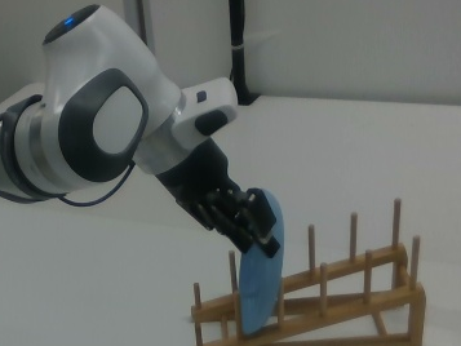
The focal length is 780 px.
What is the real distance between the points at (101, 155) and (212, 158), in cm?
16.6
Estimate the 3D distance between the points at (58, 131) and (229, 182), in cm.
22.7
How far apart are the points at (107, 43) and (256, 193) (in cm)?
22.9
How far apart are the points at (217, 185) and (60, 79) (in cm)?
21.6
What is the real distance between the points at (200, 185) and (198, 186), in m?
0.003
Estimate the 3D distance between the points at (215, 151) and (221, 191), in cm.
4.4
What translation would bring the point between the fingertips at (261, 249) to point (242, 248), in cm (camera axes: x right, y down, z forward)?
-2.2, -0.2, 1.2
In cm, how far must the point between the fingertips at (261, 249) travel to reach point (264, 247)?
3.5
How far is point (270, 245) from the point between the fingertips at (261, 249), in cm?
4.0
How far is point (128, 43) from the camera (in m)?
0.769
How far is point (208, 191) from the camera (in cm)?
85.3
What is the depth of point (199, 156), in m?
0.835
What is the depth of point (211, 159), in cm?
84.5
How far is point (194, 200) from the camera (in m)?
0.862
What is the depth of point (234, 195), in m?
0.861
